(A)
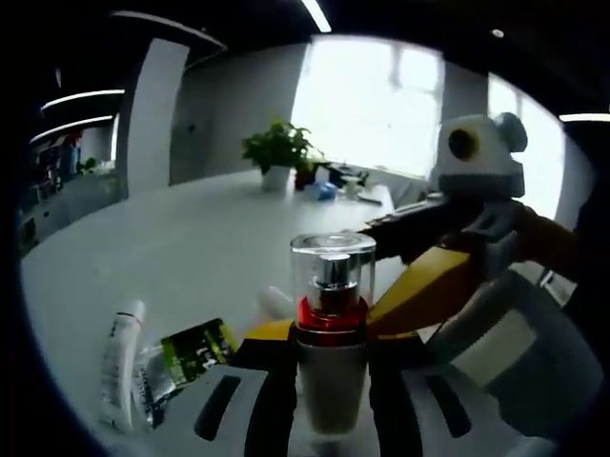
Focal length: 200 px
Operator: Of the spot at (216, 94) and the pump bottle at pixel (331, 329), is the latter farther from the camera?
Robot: no
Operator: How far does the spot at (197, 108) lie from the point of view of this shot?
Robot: About 2.05 meters.
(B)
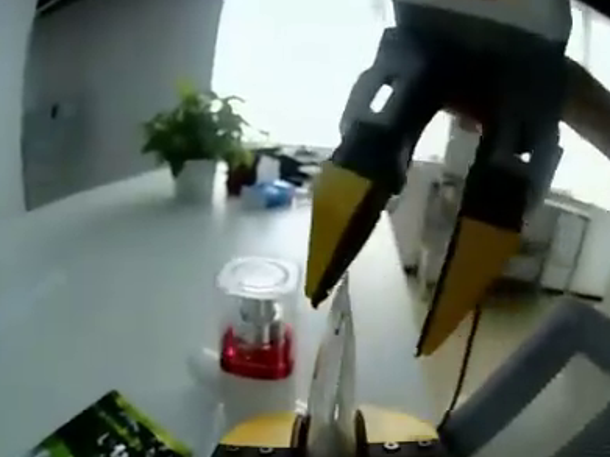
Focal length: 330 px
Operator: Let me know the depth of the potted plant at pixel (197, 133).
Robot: Estimated at 0.91 meters.
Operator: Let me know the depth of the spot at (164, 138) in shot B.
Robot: Depth: 0.91 meters.
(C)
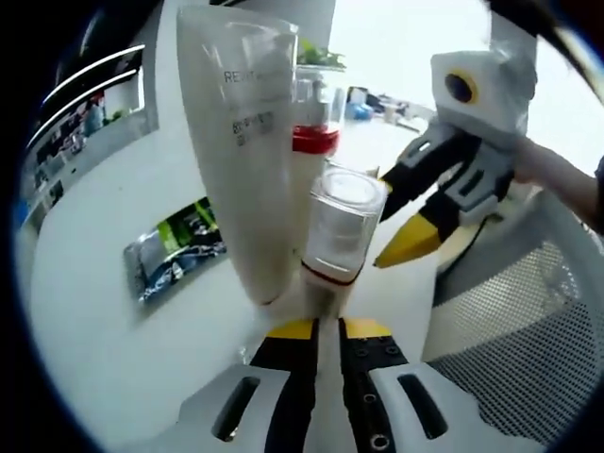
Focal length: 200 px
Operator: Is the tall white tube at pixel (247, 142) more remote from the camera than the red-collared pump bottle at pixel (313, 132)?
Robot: no
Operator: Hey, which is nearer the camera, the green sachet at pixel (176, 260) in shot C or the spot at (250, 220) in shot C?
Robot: I'd say the spot at (250, 220) in shot C.
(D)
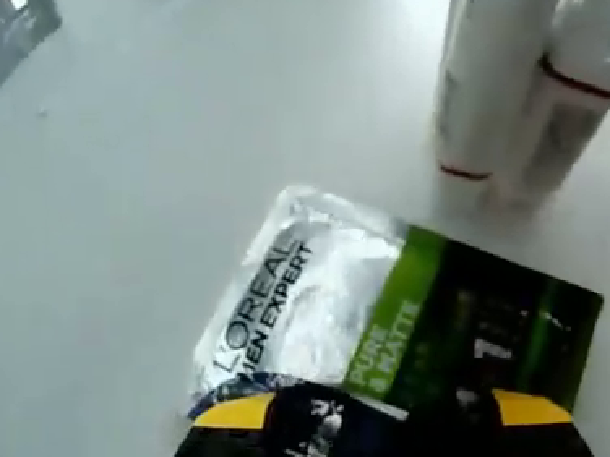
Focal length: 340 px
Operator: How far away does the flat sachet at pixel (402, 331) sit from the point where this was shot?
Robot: About 0.12 meters.
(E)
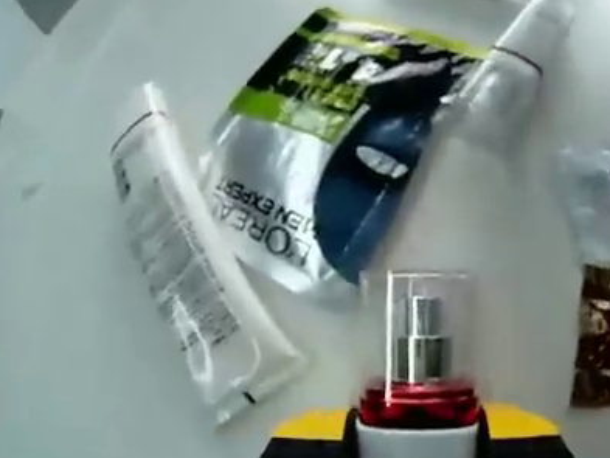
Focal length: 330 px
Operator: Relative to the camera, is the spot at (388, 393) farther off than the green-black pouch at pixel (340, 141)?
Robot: no
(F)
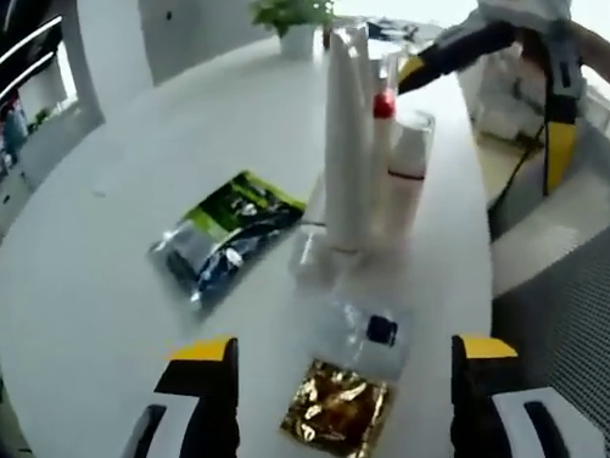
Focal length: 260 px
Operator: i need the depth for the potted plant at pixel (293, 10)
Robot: Roughly 0.68 meters from the viewpoint.
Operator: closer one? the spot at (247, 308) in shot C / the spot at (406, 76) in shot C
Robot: The nearer one is the spot at (247, 308) in shot C.
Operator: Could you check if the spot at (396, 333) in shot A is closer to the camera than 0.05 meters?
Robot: no
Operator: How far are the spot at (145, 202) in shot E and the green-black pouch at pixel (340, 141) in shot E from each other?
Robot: About 0.10 meters apart.
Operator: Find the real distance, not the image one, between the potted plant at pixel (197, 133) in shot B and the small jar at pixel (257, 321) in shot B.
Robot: It comes to 0.88 meters.
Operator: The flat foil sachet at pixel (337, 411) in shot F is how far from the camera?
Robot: Maybe 0.14 meters.
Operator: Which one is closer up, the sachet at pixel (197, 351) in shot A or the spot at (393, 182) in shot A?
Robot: The sachet at pixel (197, 351) in shot A is in front.
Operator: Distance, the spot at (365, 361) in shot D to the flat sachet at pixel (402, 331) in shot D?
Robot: Straight line: 0.02 meters.
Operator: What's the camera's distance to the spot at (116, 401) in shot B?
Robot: I'd estimate 0.24 meters.
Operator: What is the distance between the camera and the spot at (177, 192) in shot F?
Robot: It's about 0.32 meters away.
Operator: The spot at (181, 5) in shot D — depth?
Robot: The spot at (181, 5) in shot D sits about 0.37 meters away.
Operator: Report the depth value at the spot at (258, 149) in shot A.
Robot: I'd estimate 0.87 meters.
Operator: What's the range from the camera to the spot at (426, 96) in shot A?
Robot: That's 1.71 meters.
